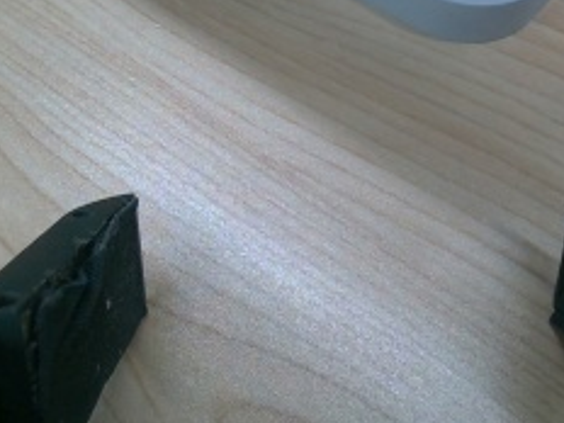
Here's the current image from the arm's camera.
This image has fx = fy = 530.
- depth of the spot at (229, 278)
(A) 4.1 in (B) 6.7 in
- A
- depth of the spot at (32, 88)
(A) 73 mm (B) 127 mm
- B
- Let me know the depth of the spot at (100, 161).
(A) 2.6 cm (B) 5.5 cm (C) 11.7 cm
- C
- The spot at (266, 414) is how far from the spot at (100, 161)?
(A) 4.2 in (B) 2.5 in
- B
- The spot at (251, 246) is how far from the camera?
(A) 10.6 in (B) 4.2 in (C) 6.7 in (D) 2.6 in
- B
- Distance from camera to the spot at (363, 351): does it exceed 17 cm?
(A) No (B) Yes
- A
